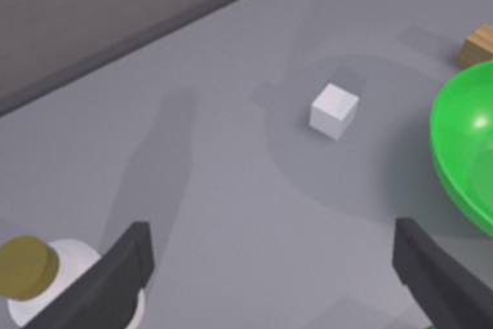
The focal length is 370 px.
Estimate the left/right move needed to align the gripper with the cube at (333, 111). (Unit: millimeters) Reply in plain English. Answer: The off-center distance of the cube at (333, 111) from the gripper centerline is 58 millimeters right.
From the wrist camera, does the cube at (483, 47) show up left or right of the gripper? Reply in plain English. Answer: Compared with the jaws, the cube at (483, 47) is off to the right.
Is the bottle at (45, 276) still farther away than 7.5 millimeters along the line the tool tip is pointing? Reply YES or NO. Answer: YES
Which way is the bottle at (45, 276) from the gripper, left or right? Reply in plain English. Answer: To grasp the bottle at (45, 276), the jaws have to slide left.
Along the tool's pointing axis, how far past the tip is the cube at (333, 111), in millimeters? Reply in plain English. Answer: The remaining forward travel before the fingers are even with the cube at (333, 111) is 198 millimeters.
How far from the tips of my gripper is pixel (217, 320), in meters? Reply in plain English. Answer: From the end effector fingertips to pixel (217, 320) it is 0.155 meters.
